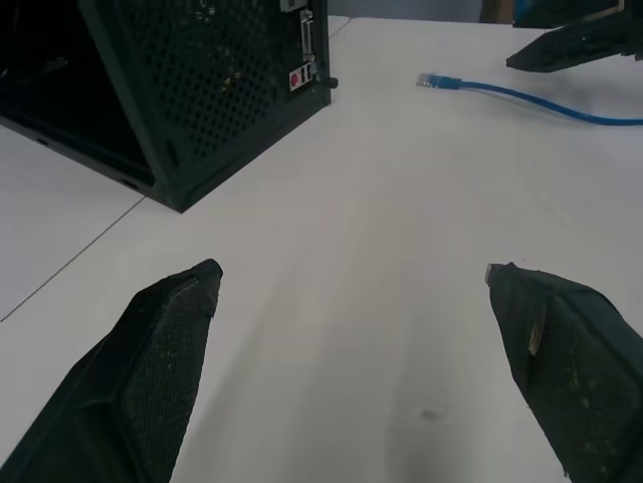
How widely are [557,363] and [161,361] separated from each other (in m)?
0.071

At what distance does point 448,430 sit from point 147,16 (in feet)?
0.789

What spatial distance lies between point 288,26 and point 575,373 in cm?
29.7

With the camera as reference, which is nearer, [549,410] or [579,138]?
[549,410]

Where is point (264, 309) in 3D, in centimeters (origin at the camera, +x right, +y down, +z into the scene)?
(-3.0, 3.4, 20.6)

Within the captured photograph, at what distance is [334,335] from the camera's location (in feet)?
0.630

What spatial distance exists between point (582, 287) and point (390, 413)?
0.110 m

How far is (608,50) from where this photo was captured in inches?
10.31

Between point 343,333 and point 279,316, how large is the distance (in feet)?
0.110

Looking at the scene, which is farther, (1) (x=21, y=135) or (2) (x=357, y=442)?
(1) (x=21, y=135)

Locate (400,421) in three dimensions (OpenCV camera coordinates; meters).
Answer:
(0.032, 0.072, 0.161)

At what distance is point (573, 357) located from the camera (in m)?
0.068

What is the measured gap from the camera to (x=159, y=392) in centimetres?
6.7

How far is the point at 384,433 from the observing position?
15.9cm

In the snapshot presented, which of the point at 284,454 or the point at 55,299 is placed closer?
the point at 284,454

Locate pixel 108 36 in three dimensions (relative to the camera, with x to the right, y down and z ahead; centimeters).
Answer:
(-10.4, -10.0, 18.9)

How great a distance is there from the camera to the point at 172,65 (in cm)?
22.3

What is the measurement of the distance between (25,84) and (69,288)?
328mm

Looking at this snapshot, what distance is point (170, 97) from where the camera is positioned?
9.00 inches

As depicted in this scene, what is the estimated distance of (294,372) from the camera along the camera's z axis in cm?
18.0

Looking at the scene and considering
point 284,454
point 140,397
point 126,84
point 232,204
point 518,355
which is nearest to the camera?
point 140,397

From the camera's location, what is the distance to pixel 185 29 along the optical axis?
221 mm

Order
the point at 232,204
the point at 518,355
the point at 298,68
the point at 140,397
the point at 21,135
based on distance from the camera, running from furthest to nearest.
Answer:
1. the point at 21,135
2. the point at 298,68
3. the point at 232,204
4. the point at 518,355
5. the point at 140,397
